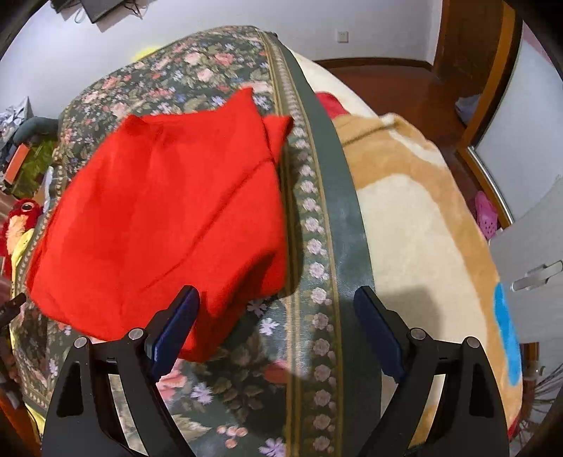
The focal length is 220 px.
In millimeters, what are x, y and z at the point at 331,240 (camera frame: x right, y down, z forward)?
(43, 6, 159)

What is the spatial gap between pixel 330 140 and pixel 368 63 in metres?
1.65

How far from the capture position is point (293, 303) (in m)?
0.15

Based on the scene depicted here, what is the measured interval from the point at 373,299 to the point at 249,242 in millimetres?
75

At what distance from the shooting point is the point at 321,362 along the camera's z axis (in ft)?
0.40

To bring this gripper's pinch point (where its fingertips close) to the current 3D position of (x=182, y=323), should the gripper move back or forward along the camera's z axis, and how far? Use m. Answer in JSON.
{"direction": "back", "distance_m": 0.044}

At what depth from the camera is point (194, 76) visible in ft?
1.12

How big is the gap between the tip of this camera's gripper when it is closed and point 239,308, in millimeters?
26

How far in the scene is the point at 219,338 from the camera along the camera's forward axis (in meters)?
0.12

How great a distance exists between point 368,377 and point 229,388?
9.2cm

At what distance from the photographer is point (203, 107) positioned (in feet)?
0.86

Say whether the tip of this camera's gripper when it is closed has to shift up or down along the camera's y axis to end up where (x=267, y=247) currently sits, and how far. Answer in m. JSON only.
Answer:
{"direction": "up", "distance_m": 0.028}

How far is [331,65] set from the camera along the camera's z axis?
1.17 meters

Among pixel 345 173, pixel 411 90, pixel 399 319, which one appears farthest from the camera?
pixel 411 90

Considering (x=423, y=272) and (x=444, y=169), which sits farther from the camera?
(x=444, y=169)

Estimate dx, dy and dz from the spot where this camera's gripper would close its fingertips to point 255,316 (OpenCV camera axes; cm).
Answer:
(-1.5, 2.4, 1.9)

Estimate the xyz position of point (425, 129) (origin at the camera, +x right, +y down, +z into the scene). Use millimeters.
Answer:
(809, -550, 858)

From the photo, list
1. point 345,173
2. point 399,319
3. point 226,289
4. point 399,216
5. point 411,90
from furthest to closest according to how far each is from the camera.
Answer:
point 411,90 → point 345,173 → point 399,216 → point 226,289 → point 399,319

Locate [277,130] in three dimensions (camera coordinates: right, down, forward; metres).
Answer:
(0.002, -0.081, 0.159)

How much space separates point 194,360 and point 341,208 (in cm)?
15.2

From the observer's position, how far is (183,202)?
6.22 inches

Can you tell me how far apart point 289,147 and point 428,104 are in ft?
4.60

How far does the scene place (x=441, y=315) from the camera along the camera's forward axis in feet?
0.37

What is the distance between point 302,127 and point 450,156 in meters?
1.04

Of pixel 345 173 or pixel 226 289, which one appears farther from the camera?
pixel 345 173

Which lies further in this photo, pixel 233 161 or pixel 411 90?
pixel 411 90

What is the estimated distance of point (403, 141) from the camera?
187mm
